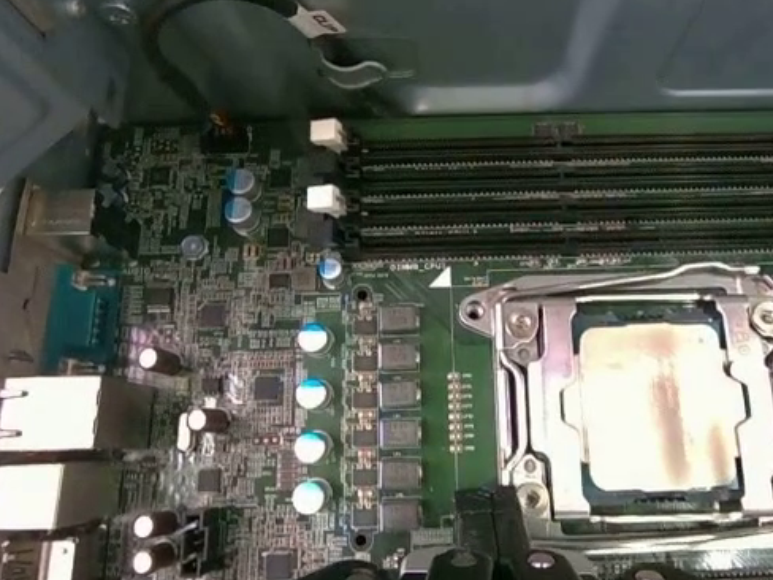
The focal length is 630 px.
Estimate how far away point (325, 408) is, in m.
0.173
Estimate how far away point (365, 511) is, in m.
0.165
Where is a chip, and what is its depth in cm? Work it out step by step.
Position in the image: (398, 431)
Edges: (380, 433), (420, 433)
Span in the image = 420 − 380 = 40 px
Real span ≈ 1.0 cm
Distance = focal length × real span / span in the image = 630 × 1.0 / 40 = 15.8 cm
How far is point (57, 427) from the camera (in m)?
0.143
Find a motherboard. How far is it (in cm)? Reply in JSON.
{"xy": [349, 312], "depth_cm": 18.0}
